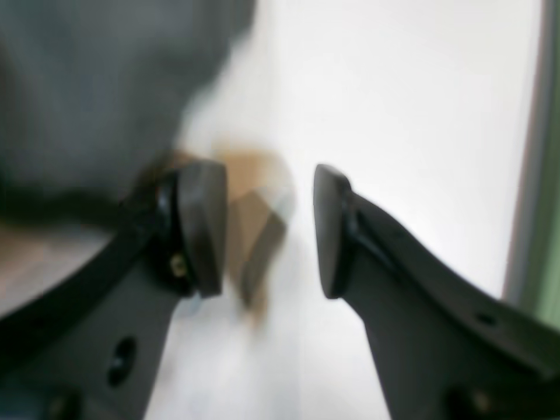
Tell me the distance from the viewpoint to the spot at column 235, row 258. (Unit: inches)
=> 5.0 in.
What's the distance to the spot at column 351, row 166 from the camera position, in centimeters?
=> 13.4 cm.
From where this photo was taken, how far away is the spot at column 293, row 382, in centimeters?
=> 13.3 cm.
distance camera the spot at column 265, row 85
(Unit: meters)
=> 0.127 m.
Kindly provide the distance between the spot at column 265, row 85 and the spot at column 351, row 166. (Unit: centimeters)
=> 4.8 cm.
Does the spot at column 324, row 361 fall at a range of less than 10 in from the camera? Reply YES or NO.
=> YES.
